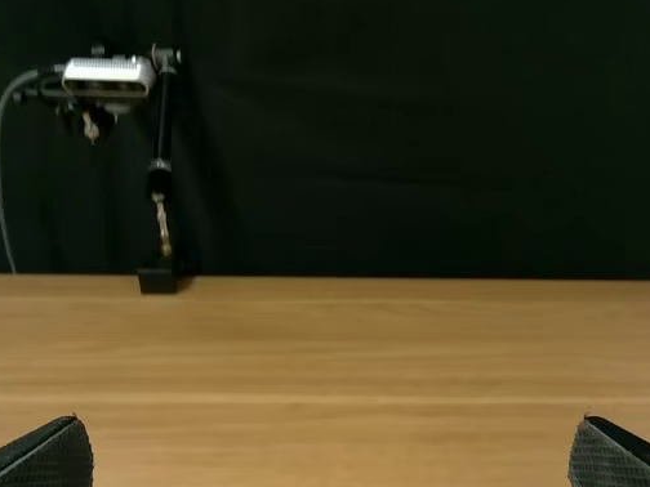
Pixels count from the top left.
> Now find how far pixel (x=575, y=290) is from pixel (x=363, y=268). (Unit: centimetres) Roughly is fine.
30 cm.
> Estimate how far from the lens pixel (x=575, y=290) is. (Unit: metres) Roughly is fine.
0.63 m.
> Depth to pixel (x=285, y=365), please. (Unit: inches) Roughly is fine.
20 in.
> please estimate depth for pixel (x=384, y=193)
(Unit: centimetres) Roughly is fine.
73 cm.
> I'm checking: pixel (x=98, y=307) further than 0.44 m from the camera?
Yes.
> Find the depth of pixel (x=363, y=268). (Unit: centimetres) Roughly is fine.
78 cm.
